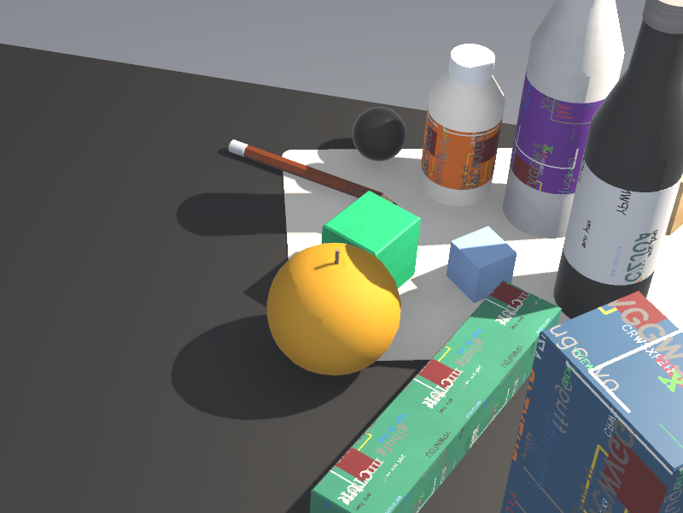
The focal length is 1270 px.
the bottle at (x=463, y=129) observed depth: 865 millimeters
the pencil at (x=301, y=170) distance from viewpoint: 919 millimeters
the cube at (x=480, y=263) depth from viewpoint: 819 millimeters
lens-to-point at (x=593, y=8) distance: 781 millimeters
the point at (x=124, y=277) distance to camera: 839 millimeters
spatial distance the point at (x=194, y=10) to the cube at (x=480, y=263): 1951 millimeters
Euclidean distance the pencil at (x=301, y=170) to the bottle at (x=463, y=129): 126 millimeters
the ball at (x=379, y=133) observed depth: 916 millimeters
